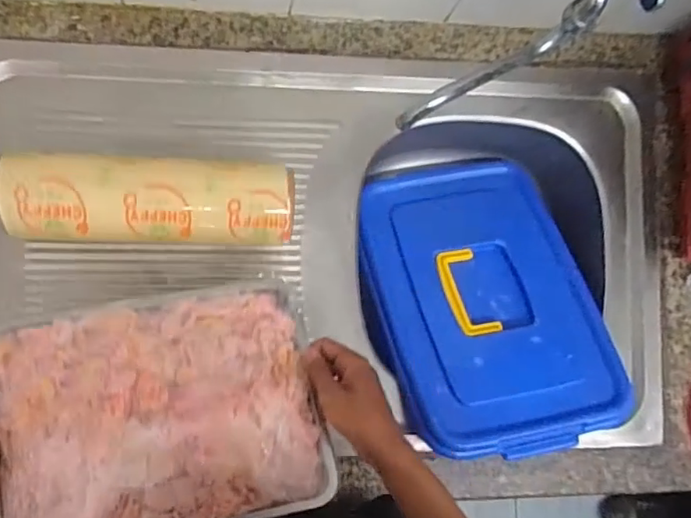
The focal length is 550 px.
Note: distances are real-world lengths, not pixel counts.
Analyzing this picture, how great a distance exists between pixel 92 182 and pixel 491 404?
0.528 meters

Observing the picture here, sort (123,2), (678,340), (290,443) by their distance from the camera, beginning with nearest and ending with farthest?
(290,443) → (123,2) → (678,340)

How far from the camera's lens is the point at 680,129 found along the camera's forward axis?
0.784m

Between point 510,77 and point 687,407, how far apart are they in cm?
48.9

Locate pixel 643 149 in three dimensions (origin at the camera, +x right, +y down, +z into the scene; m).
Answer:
(0.382, -0.134, 0.800)

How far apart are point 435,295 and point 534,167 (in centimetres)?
24.2

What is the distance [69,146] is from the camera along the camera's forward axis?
2.182ft

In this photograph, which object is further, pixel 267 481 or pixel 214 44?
pixel 214 44

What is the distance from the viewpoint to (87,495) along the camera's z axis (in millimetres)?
443

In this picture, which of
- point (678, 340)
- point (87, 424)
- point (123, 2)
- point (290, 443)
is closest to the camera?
point (87, 424)

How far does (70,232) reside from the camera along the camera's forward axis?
55.8 centimetres

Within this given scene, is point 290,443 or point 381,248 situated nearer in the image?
point 290,443

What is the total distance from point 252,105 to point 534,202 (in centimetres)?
42.0

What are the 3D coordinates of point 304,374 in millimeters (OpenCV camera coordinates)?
(-45, 120, 547)

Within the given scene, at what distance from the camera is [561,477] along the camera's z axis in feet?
2.345

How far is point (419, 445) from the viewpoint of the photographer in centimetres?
66.9

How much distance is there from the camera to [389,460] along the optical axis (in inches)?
19.03

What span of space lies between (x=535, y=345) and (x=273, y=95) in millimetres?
459

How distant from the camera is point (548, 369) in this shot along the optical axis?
2.319 ft

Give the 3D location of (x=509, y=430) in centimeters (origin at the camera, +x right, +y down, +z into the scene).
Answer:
(19.5, 21.3, 67.4)

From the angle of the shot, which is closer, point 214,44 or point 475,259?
point 214,44

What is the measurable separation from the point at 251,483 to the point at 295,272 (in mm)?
284

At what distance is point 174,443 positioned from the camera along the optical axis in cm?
46.4
